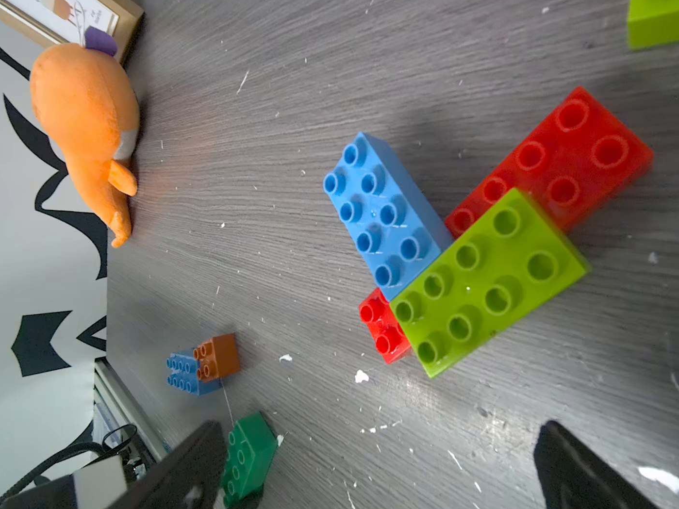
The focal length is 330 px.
[request] If a tool sweeps the blue brick @ x=398, y=230 rightward in the camera image, does the blue brick @ x=398, y=230 get closer to the orange plush?
A. no
B. yes
[reply] A
[request] Of the two ends of the x-interval covering the small orange brick @ x=216, y=353 and the lime brick @ x=514, y=260, which, left or right, is set by the lime brick @ x=514, y=260?
A. right
B. left
[reply] A
[request] If this photo were flipped top to bottom, would the small orange brick @ x=216, y=353 appear to the left or right of the orange plush?
A. right
B. left
[reply] A
[request] If you packed items into a bag while scanning the picture left to right, would the blue brick @ x=398, y=230 go in after the lime brick @ x=514, y=260?
A. no
B. yes
[reply] A
